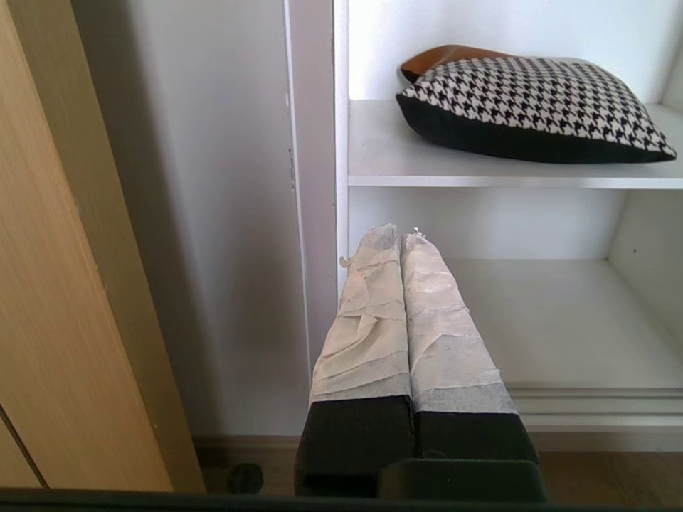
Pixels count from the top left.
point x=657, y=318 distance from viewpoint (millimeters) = 1078
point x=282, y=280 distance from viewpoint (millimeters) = 663
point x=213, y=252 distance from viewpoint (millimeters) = 637
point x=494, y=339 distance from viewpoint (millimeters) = 1034
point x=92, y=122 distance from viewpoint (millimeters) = 272
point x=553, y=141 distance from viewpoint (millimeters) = 703
